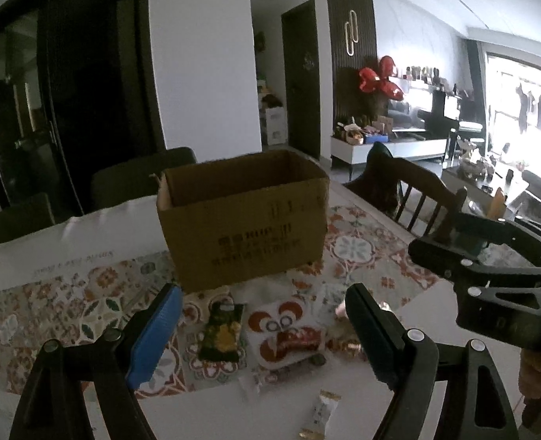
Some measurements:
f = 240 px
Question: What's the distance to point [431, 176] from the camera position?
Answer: 0.535 m from the camera.

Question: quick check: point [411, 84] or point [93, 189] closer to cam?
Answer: The nearer one is point [93, 189].

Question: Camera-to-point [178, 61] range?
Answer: 1.061 m.

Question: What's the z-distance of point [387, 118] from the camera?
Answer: Roughly 2.343 m.

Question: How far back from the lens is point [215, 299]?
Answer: 0.337 m or so.

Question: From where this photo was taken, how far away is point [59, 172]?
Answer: I'd estimate 1.128 m.

